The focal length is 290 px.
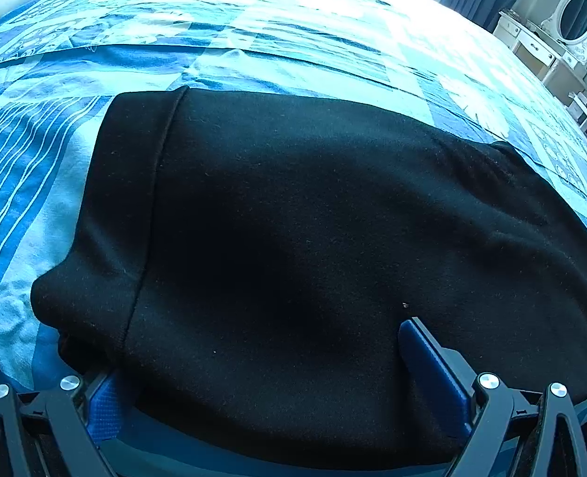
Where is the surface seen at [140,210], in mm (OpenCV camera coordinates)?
(-63, -12, 107)

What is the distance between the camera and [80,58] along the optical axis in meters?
0.201

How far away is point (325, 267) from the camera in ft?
0.361

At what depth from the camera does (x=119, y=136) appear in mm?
118

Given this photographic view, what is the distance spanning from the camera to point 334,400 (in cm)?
9.2

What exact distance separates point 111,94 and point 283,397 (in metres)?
0.233

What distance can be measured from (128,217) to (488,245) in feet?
0.606

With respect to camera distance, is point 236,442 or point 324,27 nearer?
point 236,442

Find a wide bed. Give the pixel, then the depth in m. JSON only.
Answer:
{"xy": [233, 32], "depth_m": 0.258}

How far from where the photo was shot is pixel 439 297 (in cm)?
12.0

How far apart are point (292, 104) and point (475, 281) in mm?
137

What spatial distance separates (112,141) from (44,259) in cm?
7.2

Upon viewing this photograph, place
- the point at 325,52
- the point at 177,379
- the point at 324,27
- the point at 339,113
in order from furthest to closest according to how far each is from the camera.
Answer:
the point at 324,27, the point at 325,52, the point at 339,113, the point at 177,379

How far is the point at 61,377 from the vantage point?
0.278 ft

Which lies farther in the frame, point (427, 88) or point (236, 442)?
point (427, 88)

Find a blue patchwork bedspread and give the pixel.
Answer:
[0, 181]

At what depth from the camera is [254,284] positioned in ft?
0.344

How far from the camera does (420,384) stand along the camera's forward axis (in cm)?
9.0

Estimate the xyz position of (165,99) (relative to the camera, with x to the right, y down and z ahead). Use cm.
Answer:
(-6.7, -7.4, 12.9)
